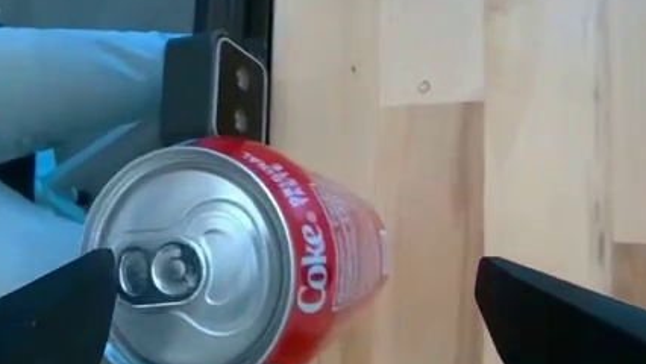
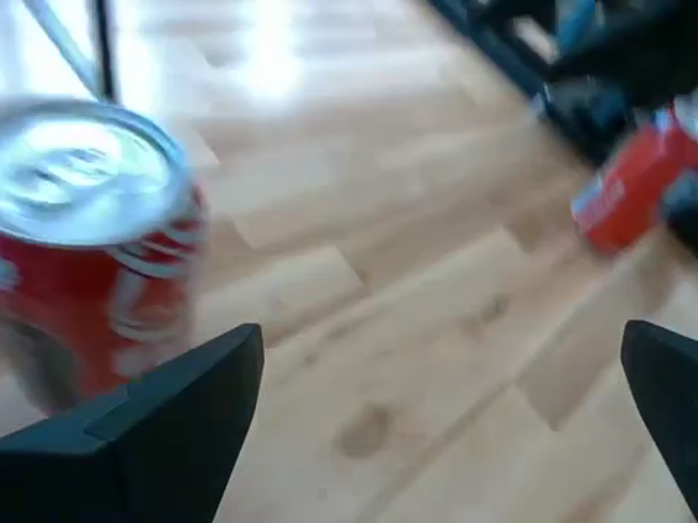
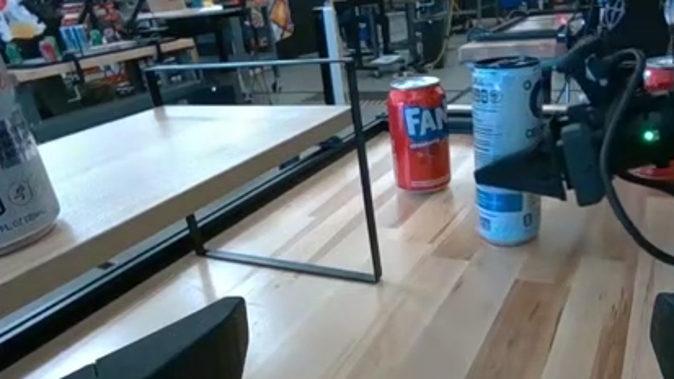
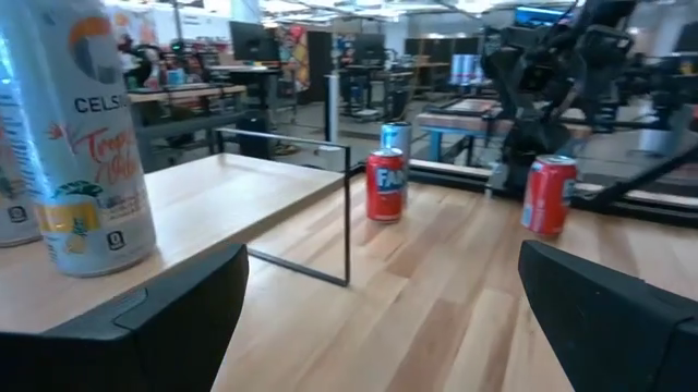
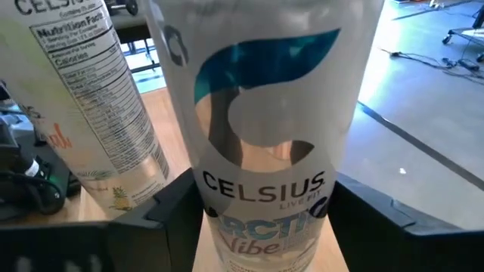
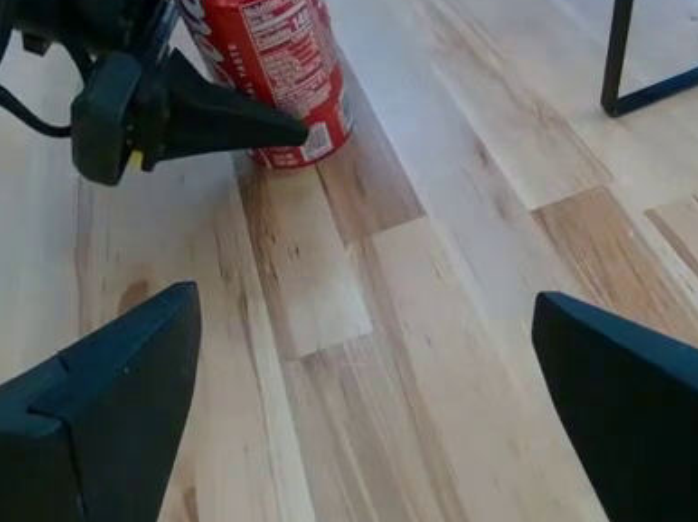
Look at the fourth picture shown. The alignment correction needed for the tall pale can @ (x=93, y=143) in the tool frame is 14.5 cm to the left and 2.1 cm up.
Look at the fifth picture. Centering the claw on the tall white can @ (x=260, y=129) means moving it 0.7 cm to the left and 3.7 cm up.
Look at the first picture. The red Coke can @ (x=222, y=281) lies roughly 1.9 cm from the fingertips.
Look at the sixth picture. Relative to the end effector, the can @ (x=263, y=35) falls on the left.
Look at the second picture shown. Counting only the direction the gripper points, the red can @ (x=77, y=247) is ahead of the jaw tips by 1.0 cm.
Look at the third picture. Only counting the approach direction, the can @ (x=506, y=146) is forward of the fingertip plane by 34.4 cm.
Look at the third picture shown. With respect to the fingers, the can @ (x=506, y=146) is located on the right.
